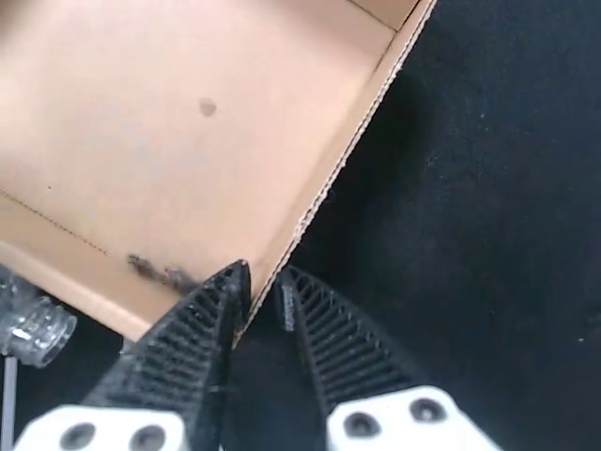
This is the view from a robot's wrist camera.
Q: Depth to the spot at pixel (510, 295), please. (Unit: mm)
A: It's 184 millimeters away.
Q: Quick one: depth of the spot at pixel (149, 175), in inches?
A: Roughly 6.6 inches from the viewpoint.
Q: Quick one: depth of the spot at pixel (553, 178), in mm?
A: Roughly 197 millimeters from the viewpoint.
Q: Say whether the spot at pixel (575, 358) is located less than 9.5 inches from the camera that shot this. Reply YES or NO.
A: YES.
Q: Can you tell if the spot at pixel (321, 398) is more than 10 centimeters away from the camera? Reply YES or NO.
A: NO.
